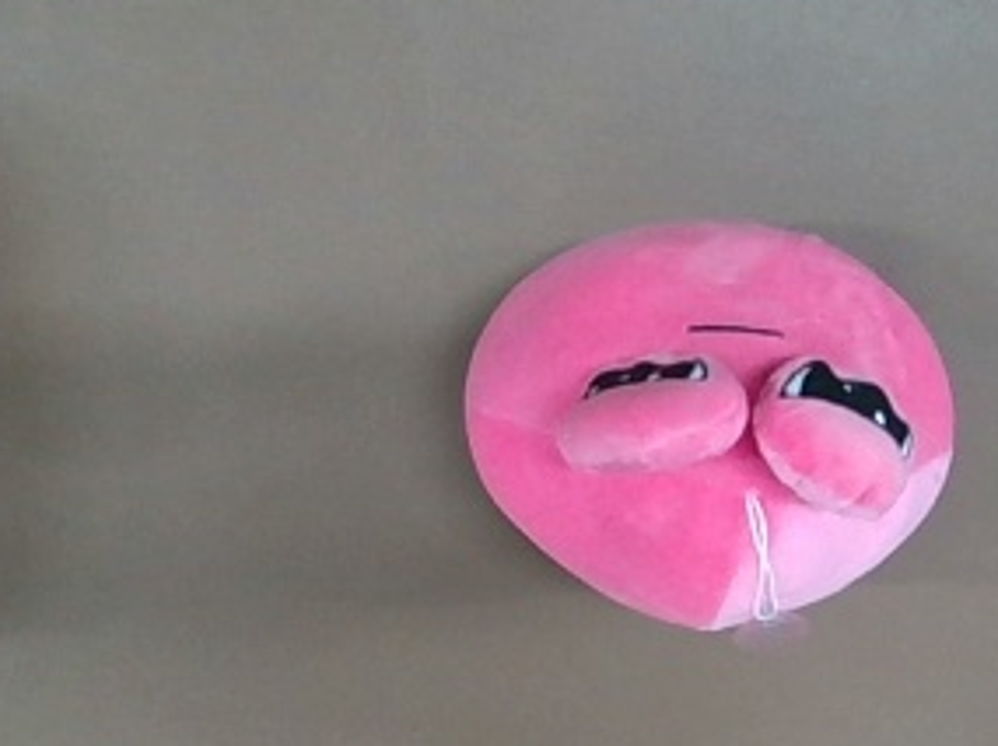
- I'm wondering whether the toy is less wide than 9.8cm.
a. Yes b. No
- b
